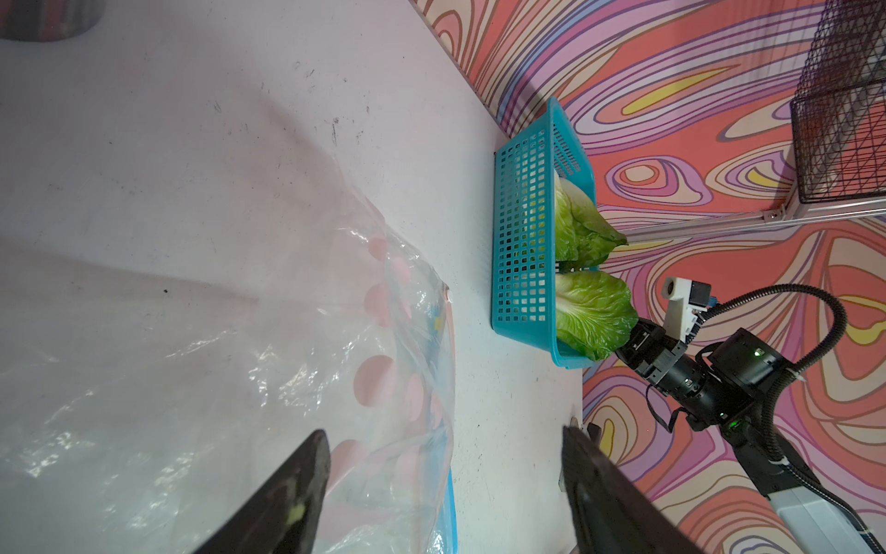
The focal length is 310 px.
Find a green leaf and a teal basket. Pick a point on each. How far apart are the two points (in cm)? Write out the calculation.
Green leaf: pixel (595, 310), depth ≈ 45.2 cm
Teal basket: pixel (542, 151), depth ≈ 43.0 cm
Difference across the image ≈ 22.5 cm
Depth difference = 45.2 - 43.0 = 2.2 cm
Distance = √(difference across the image² + depth difference²) = √(22.5² + 2.2²) = 22.6 cm
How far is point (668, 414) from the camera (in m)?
0.740
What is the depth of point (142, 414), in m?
0.162
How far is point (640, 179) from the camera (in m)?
0.692
